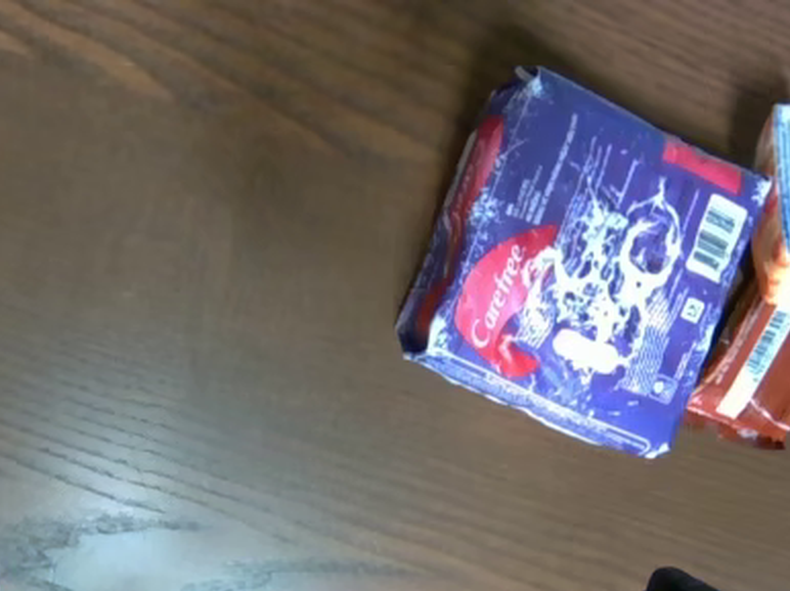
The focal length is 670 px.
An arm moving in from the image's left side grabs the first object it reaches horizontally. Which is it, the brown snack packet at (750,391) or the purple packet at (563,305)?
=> the purple packet
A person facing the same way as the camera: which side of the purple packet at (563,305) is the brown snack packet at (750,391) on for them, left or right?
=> right
